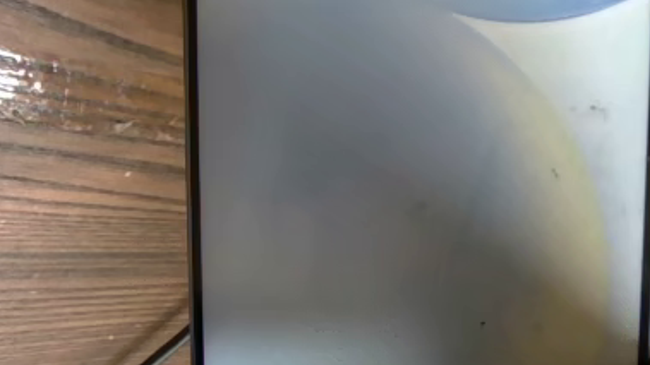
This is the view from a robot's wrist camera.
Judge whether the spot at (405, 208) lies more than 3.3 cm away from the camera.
yes

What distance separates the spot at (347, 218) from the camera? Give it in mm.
83 mm from the camera.

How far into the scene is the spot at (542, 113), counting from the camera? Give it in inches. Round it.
About 3 in from the camera.

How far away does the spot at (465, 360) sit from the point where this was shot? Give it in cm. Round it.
Its depth is about 8 cm.

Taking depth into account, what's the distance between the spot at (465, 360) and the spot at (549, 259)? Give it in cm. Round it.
Around 2 cm.

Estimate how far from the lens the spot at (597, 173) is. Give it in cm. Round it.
It's roughly 8 cm from the lens.

